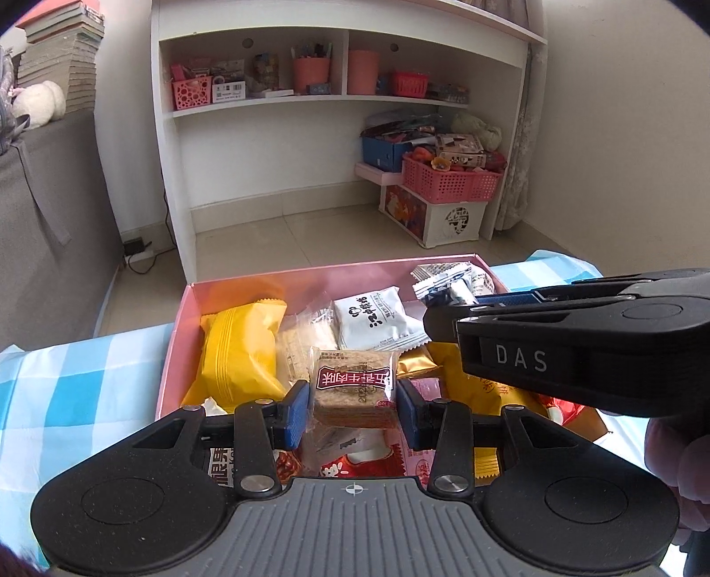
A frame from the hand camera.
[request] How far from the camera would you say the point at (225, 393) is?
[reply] 168 millimetres
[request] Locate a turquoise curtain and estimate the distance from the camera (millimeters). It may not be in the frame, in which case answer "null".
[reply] null
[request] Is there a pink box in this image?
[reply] Yes
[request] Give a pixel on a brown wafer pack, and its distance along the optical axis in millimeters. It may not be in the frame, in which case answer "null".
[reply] (353, 386), 139 millimetres
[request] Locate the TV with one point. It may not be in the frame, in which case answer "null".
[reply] null
